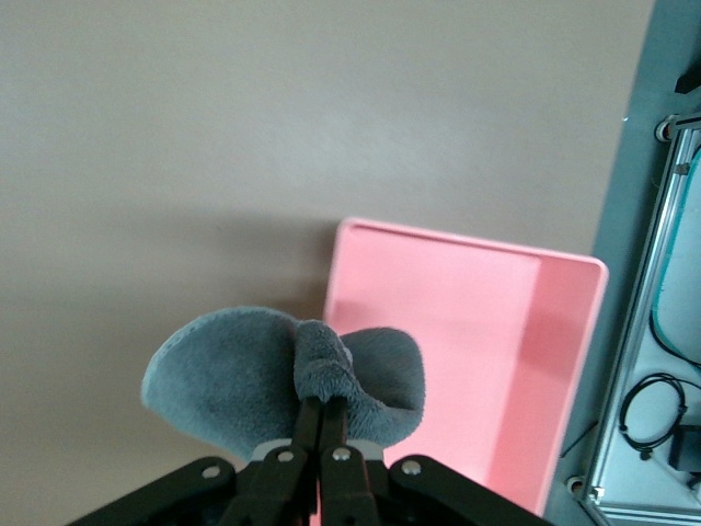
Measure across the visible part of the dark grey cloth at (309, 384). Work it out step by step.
Real span ~ 12.7 cm
Edges: (141, 384), (425, 384)
Span in pixels = 425 - 141 = 284 px
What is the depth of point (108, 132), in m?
0.425
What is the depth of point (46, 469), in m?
0.483
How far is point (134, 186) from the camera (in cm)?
43.6
